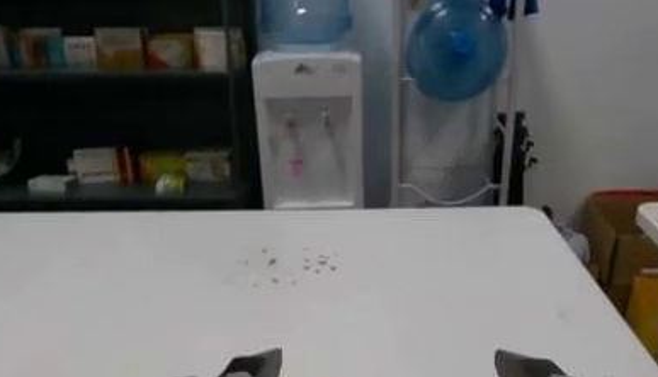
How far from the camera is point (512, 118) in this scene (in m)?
1.591

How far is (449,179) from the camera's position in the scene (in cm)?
201.2

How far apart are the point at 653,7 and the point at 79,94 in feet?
6.301

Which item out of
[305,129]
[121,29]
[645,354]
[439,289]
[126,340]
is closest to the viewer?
[645,354]

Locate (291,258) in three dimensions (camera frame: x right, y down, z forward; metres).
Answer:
(-0.041, 0.080, 0.631)

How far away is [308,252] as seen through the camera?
0.642 metres

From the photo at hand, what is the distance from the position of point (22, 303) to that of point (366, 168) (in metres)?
1.532

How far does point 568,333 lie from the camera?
1.531 feet

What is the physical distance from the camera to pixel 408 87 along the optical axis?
1923 mm

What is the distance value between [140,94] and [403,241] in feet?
5.097

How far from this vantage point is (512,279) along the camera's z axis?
21.97 inches

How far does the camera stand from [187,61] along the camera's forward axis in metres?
1.843

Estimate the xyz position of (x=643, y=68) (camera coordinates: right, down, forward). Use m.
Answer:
(1.058, -0.403, 1.859)

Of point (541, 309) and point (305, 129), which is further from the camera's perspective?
point (305, 129)

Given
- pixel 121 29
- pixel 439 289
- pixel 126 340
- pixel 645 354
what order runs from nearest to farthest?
pixel 645 354, pixel 126 340, pixel 439 289, pixel 121 29

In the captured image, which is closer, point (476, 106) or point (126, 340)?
point (126, 340)

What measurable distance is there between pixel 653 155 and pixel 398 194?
933 mm

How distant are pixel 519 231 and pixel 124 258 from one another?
461 millimetres

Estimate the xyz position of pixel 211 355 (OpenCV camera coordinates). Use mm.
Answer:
(-98, 140, 467)

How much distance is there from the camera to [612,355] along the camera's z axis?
432 mm

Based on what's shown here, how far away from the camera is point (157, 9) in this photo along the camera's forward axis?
1.917m

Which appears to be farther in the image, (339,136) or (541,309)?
(339,136)

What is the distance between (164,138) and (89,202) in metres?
0.345
